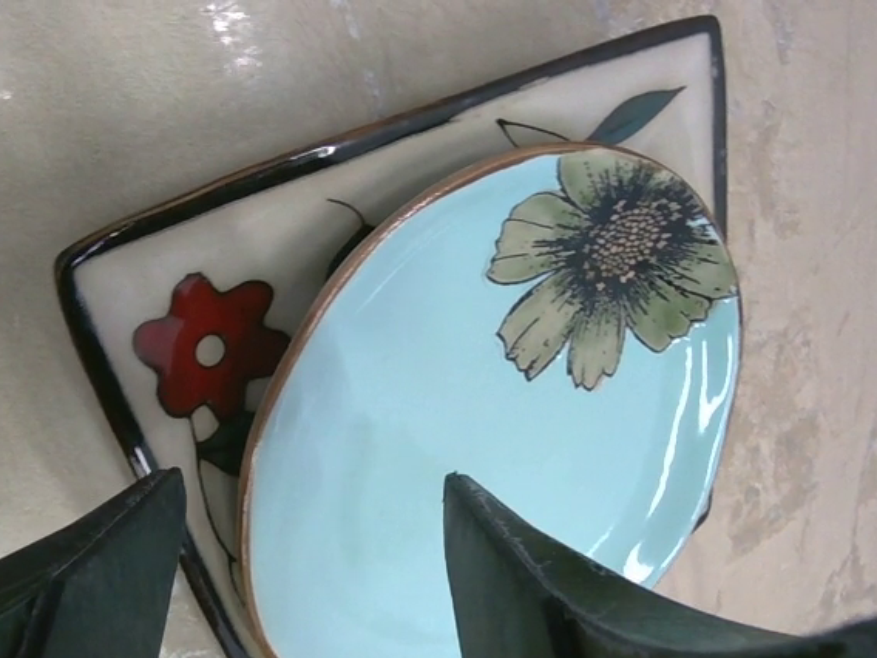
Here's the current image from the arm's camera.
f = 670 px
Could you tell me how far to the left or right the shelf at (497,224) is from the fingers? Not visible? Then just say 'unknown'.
unknown

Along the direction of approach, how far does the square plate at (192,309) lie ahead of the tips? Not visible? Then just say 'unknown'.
About 38 mm.

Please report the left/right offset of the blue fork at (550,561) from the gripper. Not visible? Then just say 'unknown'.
unknown

